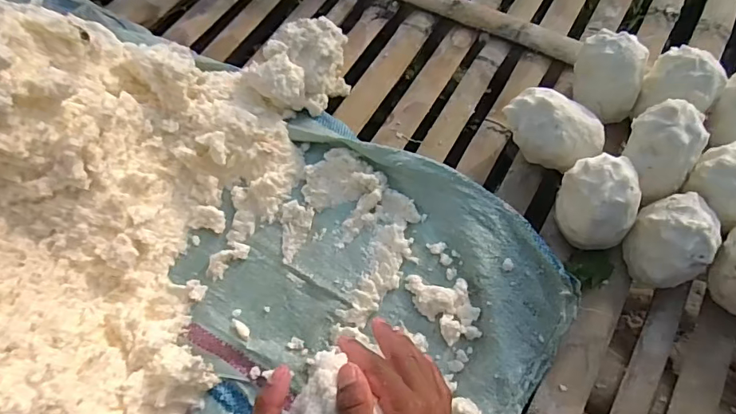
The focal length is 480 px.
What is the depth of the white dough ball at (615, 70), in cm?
59.4
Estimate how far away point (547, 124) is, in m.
0.539
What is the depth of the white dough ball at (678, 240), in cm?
50.4
